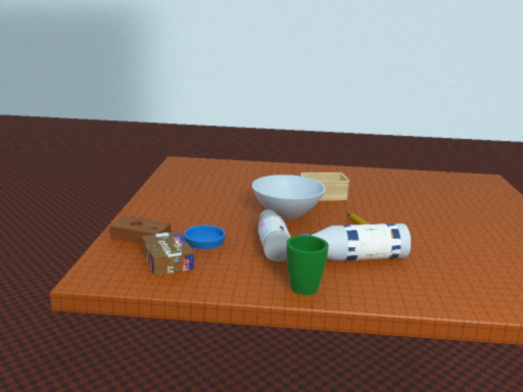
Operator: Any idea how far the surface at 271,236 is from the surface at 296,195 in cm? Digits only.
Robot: 23.0
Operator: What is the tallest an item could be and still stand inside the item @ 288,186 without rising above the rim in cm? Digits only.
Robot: 4.6
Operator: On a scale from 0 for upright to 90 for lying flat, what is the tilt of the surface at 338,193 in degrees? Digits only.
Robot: 0
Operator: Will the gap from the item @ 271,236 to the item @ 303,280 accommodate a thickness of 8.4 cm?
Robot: no
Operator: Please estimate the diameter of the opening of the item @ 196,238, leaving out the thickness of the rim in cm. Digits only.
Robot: 5.8
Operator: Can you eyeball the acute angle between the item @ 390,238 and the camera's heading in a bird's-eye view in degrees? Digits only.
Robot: 80
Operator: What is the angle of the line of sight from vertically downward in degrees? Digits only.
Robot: 70
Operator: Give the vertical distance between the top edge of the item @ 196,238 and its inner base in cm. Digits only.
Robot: 1.0
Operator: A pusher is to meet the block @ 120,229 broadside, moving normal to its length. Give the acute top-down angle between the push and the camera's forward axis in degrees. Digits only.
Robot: 18
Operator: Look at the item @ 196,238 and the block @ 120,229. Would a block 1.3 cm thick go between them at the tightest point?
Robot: yes
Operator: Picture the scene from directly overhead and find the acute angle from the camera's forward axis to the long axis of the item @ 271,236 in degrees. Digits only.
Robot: 8
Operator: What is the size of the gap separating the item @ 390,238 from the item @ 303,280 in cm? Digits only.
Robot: 4.2
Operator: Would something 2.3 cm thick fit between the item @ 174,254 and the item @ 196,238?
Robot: no
